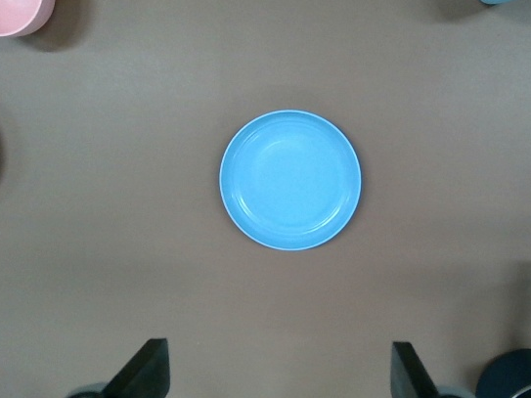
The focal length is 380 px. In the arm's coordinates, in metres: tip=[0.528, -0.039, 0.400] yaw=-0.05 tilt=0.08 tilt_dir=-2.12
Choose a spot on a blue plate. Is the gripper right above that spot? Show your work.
Blue plate: pixel (291, 181)
Going straight down, the gripper lands at: (309, 202)
Gap right in the image ≈ -0.025 m
Gap up in the image ≈ 0.030 m
Image right, in the arm's axes = (cos(yaw), sin(yaw)) = (cos(-0.05), sin(-0.05)) = (0.999, -0.050)
Image up, in the arm's axes = (-sin(yaw), cos(yaw)) = (0.050, 0.999)
Move = gap right × image right + gap up × image up = -0.025 × (0.999, -0.050) + 0.030 × (0.050, 0.999) = (-0.023, 0.031) m
Goal = tip + move = (0.528, -0.039) + (-0.023, 0.031) = (0.505, -0.008) m
Distance to move = √((-0.023)² + 0.031²) = 0.039 m
Lined up (within 0.02 m)? 0.039 ≥ 0.02, so no
